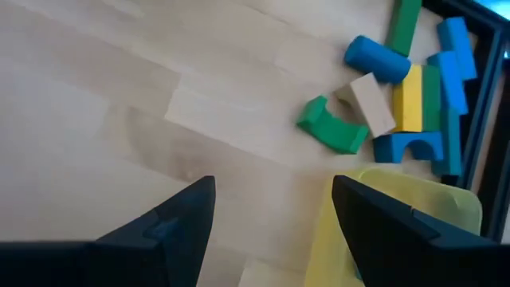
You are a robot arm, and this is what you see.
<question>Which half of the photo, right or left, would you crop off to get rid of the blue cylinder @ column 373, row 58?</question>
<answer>Right.</answer>
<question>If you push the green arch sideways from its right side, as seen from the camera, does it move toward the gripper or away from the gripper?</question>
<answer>Toward the gripper.</answer>
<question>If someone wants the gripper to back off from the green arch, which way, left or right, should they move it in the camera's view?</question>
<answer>Left.</answer>
